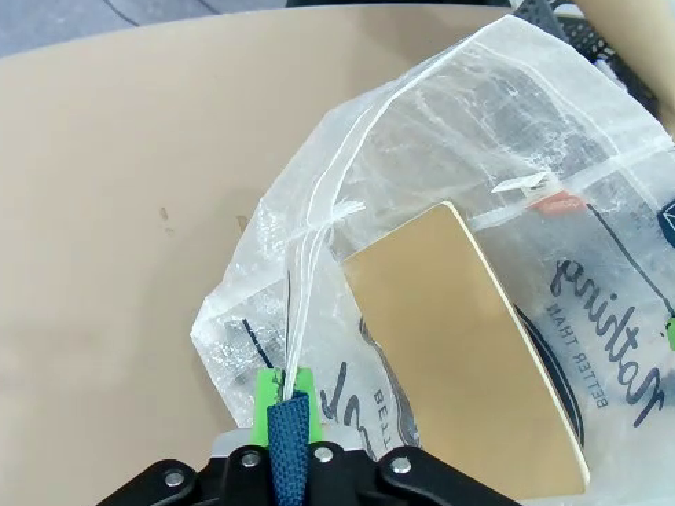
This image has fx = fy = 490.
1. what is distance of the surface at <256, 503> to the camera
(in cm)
Seen from the camera, the surface at <256, 503> lies at a depth of 9.0 centimetres.
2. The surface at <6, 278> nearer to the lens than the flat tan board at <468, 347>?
no
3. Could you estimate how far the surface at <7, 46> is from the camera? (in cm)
The surface at <7, 46> has a depth from the camera of 123.5 centimetres.
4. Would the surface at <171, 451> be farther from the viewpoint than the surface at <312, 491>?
yes
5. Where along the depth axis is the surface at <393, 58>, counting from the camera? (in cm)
Along the camera's viewing axis, the surface at <393, 58> is 45.2 centimetres out.
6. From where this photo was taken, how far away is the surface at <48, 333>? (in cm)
From the lens, the surface at <48, 333> is about 31.3 centimetres away.
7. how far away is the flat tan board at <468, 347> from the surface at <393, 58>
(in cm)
The 3D distance between the surface at <393, 58> and the flat tan board at <468, 347> comes to 32.6 centimetres.
